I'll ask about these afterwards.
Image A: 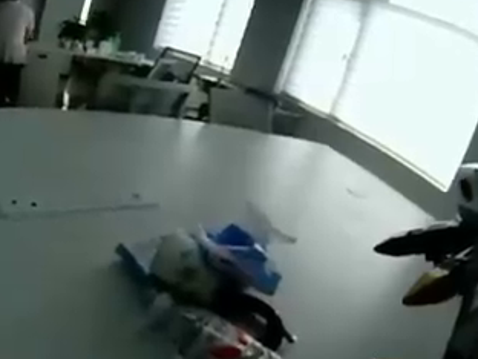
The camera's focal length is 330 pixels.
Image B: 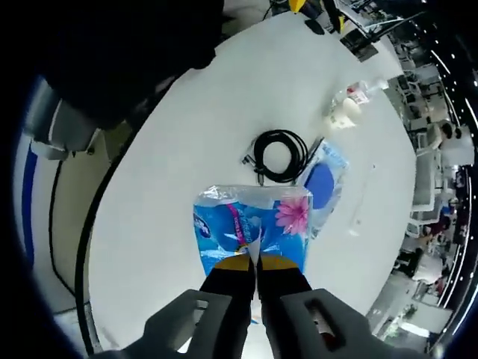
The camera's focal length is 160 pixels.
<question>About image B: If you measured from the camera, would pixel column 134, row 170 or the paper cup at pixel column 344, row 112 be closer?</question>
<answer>The nearer one is pixel column 134, row 170.</answer>
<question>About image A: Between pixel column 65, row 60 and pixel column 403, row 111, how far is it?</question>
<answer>Around 291.1 cm.</answer>
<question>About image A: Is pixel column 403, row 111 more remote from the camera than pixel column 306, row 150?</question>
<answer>Yes.</answer>
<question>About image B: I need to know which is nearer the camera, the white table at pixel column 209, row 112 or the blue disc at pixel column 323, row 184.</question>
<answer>The white table, I think.</answer>
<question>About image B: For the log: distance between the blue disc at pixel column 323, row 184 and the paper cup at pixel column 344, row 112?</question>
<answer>17.5 cm or so.</answer>
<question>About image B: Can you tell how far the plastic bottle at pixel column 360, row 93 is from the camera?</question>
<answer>Close to 27.7 cm.</answer>
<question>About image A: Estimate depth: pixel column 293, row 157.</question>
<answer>I'd estimate 107.2 cm.</answer>
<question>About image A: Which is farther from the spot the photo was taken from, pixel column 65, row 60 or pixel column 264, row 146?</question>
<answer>I'd go with pixel column 65, row 60.</answer>
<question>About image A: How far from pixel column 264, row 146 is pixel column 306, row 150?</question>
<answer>That's roughly 22.1 cm.</answer>
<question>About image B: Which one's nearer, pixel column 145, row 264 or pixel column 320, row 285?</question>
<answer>Should be pixel column 145, row 264.</answer>
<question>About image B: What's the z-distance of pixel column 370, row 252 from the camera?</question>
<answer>43.6 cm from the camera.</answer>
